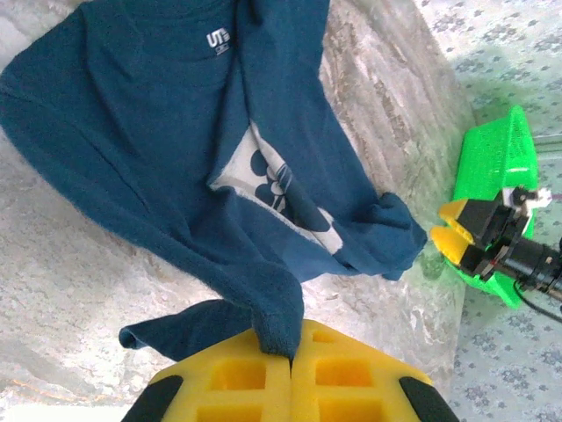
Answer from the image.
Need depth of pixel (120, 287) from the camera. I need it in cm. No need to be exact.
Approx. 26 centimeters.
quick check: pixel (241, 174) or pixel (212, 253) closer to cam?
Pixel (212, 253).
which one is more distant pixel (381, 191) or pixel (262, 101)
Pixel (381, 191).
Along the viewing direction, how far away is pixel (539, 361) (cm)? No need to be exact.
Approx. 69 centimeters.
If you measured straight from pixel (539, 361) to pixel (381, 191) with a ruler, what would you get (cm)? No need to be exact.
Approx. 53 centimeters.
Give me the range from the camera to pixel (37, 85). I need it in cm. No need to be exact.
Approx. 21 centimeters.
